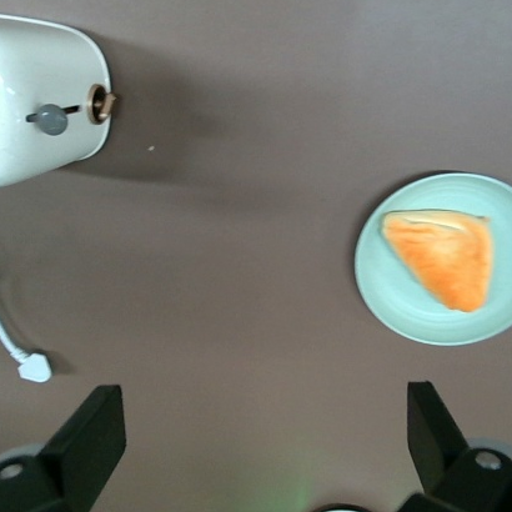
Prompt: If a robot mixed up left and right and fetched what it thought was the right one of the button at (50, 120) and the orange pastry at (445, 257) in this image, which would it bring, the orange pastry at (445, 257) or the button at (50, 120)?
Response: the button

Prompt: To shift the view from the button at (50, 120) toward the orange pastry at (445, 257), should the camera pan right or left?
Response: right

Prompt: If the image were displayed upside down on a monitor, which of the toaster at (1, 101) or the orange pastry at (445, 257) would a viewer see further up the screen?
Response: the orange pastry

